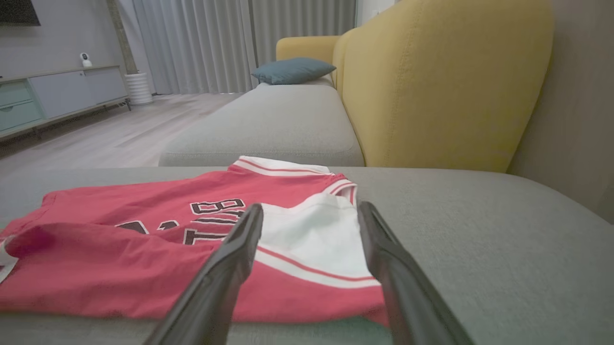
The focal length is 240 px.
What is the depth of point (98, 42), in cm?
259.6
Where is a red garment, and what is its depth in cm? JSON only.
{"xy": [107, 265], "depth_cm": 19.9}
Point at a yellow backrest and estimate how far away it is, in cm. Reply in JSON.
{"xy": [442, 71], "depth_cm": 43.2}
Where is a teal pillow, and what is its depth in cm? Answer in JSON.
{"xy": [299, 70], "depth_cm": 158.5}
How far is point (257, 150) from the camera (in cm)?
60.7
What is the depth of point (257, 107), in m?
0.90
